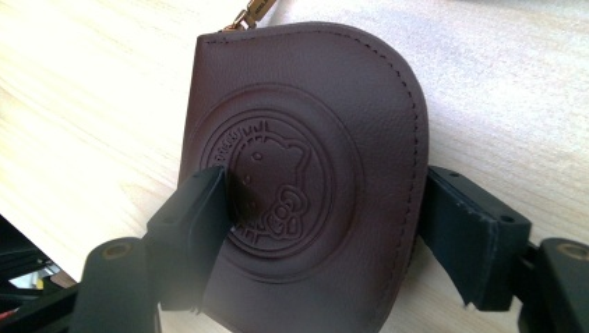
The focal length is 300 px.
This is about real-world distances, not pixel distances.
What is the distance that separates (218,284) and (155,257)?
1.46 inches

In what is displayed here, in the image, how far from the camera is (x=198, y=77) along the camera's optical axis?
0.106 metres

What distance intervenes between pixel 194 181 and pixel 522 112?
99 mm

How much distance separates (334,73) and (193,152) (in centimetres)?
5.1

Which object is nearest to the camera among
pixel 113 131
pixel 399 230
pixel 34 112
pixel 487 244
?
pixel 487 244

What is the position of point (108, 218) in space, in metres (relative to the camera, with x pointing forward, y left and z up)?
(0.163, 0.101, -0.028)

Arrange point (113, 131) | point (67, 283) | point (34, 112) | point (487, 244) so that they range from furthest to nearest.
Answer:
point (67, 283), point (34, 112), point (113, 131), point (487, 244)

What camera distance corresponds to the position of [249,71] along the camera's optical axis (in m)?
0.098

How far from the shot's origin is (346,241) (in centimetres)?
8.8

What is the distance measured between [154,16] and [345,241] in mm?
134

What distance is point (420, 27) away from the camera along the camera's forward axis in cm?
10.1

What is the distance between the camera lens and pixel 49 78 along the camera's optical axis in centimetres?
17.3

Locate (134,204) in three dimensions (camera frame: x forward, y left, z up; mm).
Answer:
(155, 82, -19)

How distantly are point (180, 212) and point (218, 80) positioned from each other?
52 mm

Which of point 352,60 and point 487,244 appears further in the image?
point 352,60

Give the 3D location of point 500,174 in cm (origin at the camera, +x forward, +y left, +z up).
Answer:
(9.5, -6.5, -0.3)

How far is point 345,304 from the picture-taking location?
3.50 inches

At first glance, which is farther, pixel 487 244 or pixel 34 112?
pixel 34 112

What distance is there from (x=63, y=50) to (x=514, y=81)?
213 mm

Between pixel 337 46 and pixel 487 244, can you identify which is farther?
pixel 337 46

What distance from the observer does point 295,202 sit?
0.093 metres

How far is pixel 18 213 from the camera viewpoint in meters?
0.194

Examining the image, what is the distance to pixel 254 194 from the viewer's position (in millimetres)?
99
